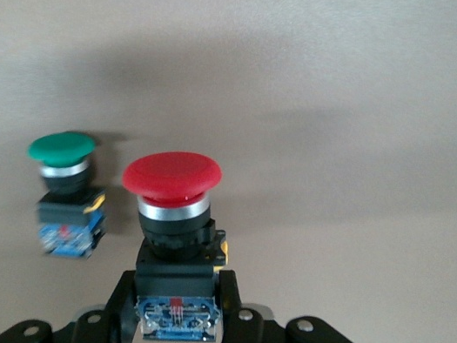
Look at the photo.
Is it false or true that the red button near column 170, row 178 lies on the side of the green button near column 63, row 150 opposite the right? False.
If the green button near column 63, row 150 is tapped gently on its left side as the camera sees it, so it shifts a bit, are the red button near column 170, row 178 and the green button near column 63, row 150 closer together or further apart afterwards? Closer together.
